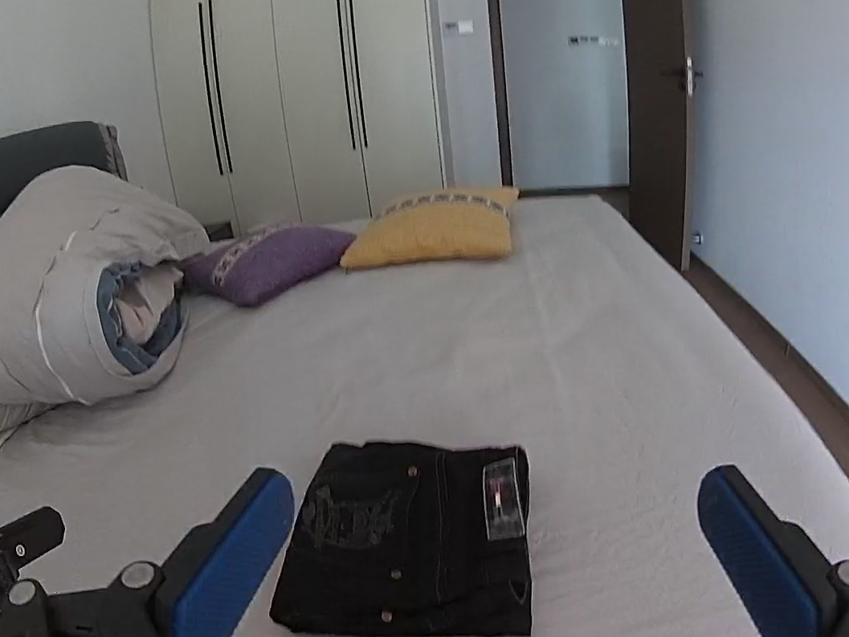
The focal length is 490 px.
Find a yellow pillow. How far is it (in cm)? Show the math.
Position in the image: (446, 224)
Edges: (363, 232), (509, 221)
Size in pixels = √((509 - 363)² + (232 - 221)²) = 146 px
Physical size ≈ 34.2 cm
Depth = focal length · physical size / size in pixels = 490 · 34.2 / 146 = 114.8 cm
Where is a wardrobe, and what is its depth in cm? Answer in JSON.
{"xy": [290, 6], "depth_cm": 179.0}
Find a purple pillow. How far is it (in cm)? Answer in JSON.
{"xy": [263, 264], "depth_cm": 100.9}
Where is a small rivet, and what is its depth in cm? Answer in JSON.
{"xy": [138, 576], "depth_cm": 6.2}
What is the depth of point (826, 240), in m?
1.273
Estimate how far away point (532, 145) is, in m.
3.269
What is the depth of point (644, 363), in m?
0.670
